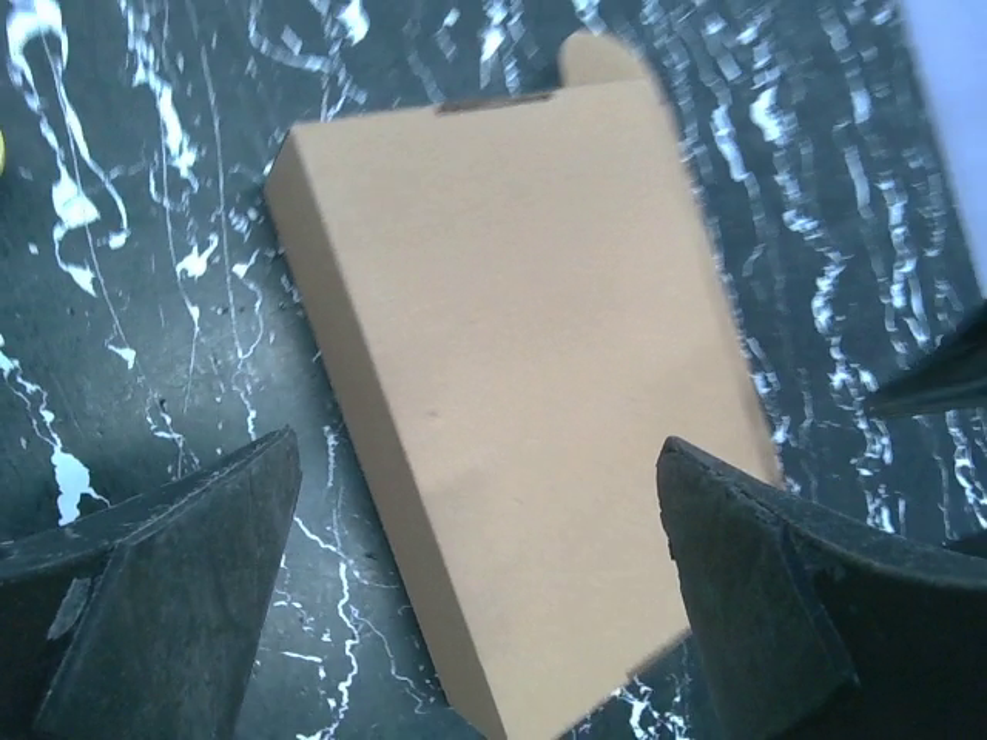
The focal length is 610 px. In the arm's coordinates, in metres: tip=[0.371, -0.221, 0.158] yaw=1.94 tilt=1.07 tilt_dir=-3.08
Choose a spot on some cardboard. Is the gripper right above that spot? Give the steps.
Cardboard: at (501, 261)
Spot straight below the gripper: (326, 448)
Offset right in the image ≈ 0.054 m
Offset up in the image ≈ 0.078 m
Image right, in the arm's axes = (cos(yaw), sin(yaw)) = (cos(1.94), sin(1.94)) = (-0.361, 0.933)
Image up, in the arm's axes = (-sin(yaw), cos(yaw)) = (-0.933, -0.361)
Move = offset right * image right + offset up * image up = 0.054 * (-0.361, 0.933) + 0.078 * (-0.933, -0.361) = (-0.092, 0.022) m
Goal = tip + move = (0.371, -0.221) + (-0.092, 0.022) = (0.279, -0.199) m
Distance to move = sqrt((-0.092)^2 + 0.022^2) = 0.095 m
Lined up (within 0.02 m)? 0.095 >= 0.02, so no
